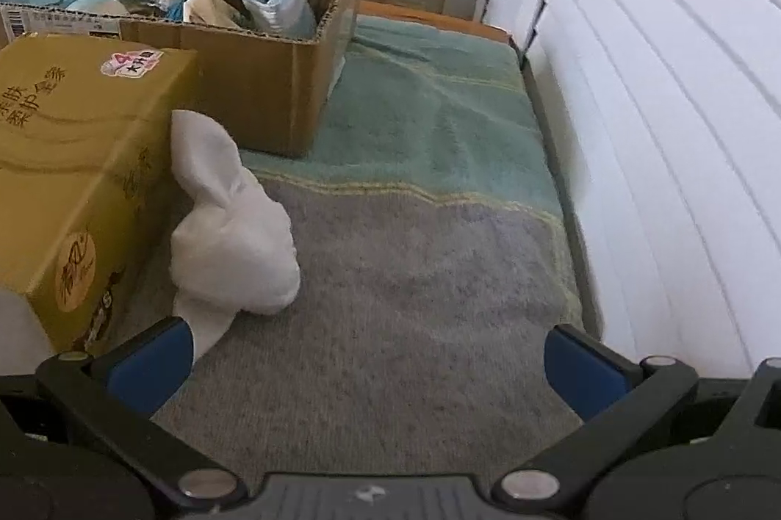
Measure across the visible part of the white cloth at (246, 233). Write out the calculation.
Physical span ≈ 4.1 cm
Edges: (173, 233), (291, 233)
Apparent span = 291 − 173 = 118 px
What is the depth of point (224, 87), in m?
0.230
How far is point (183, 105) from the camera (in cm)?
20.2
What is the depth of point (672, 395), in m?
0.071
